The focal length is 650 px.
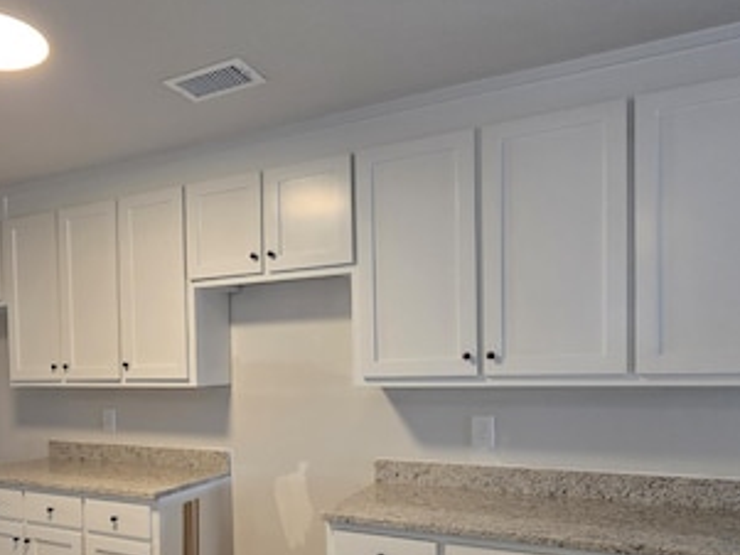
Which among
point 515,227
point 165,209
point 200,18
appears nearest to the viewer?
point 200,18

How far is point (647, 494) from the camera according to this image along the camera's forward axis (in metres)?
2.37

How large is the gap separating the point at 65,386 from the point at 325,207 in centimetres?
175

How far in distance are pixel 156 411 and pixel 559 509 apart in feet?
6.46

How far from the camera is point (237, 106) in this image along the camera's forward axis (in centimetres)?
254

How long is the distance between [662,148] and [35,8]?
6.13ft

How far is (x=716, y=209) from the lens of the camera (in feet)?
7.22

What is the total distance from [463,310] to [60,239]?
2051mm

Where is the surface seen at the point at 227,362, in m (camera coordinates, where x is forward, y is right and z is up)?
(3.04, -0.70, -0.42)

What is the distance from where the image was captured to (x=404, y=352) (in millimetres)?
2451

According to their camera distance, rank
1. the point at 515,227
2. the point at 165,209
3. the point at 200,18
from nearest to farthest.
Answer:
1. the point at 200,18
2. the point at 515,227
3. the point at 165,209

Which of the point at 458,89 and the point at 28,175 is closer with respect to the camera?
the point at 458,89

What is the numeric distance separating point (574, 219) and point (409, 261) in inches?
21.4

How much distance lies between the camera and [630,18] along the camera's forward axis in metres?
2.20

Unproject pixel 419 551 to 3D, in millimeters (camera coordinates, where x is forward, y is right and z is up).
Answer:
(2096, 151, -910)

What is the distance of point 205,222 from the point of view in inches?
112

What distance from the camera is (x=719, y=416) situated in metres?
2.36

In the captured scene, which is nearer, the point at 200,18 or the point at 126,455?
the point at 200,18

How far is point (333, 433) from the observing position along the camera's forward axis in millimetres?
2837

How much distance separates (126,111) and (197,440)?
1568 mm

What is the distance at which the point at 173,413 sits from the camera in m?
3.15

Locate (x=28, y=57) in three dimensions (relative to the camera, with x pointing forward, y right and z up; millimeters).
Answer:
(1982, -1073, 677)

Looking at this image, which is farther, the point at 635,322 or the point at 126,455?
the point at 126,455
